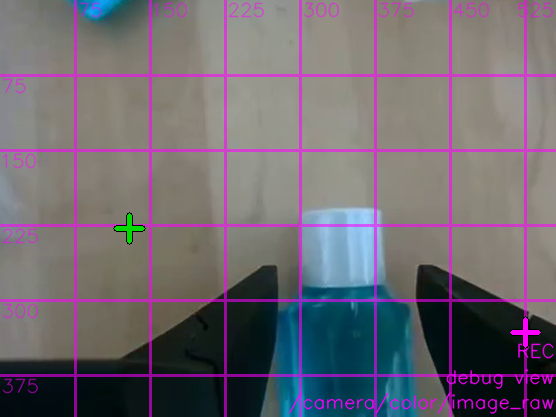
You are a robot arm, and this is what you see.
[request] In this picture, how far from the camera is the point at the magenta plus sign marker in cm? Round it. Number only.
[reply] 6
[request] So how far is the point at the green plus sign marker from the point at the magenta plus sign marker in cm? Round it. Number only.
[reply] 10
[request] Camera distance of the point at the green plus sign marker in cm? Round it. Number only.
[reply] 11
